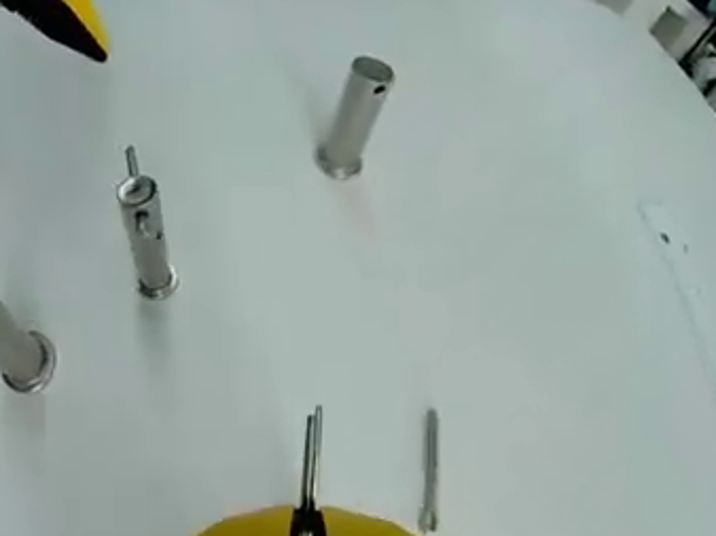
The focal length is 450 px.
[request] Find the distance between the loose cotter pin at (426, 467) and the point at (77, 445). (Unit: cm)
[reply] About 14.2 cm.
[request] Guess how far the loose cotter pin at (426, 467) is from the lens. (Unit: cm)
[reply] About 17.5 cm.
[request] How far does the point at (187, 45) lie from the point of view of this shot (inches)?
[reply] About 10.2 in.
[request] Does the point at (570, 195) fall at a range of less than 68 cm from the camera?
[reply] Yes.
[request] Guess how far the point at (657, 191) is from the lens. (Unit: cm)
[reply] About 35.5 cm.
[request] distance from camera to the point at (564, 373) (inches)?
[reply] About 8.7 in.
